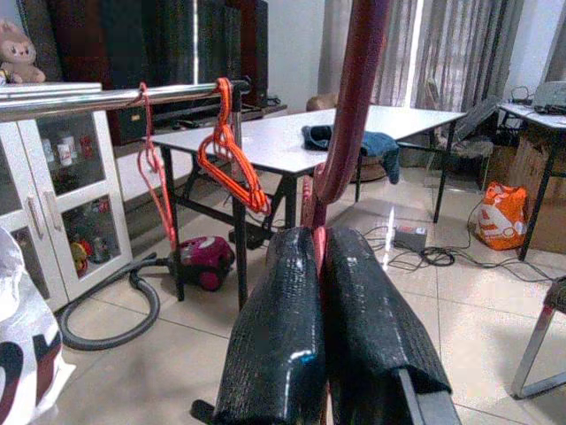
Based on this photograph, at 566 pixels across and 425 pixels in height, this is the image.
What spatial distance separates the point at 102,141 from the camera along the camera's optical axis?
1.35 metres

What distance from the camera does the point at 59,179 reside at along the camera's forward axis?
1.25 meters

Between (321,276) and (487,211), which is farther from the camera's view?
(487,211)

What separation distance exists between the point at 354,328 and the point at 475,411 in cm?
121.7

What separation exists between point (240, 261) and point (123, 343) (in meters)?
0.66

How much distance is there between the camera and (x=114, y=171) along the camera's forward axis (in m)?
1.42

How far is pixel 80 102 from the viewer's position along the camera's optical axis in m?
0.40

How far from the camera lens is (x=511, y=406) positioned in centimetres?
103.7

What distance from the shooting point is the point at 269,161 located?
0.94 m

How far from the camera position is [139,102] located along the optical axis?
0.46 meters

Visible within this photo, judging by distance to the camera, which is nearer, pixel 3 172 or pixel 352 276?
pixel 352 276

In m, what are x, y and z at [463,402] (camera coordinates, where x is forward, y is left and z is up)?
(1.040, -0.512, -0.548)

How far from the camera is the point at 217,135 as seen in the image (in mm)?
619

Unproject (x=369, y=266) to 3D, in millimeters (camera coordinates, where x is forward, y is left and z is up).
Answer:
(75, -17, -11)

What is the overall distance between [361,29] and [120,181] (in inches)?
61.74

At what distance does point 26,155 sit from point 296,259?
4.305ft
